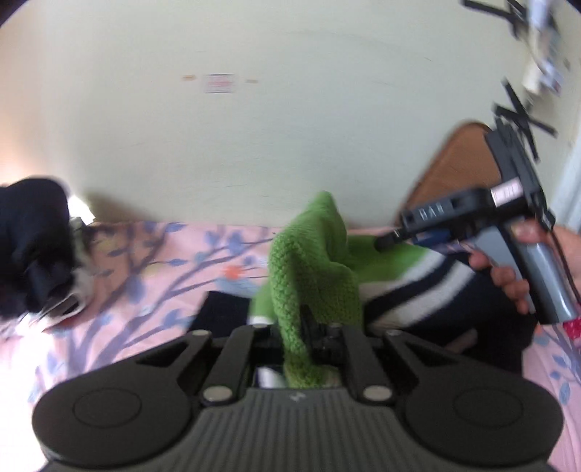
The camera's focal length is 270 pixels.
pink floral bedsheet position in the image: (153, 276)
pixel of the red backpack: red backpack not found
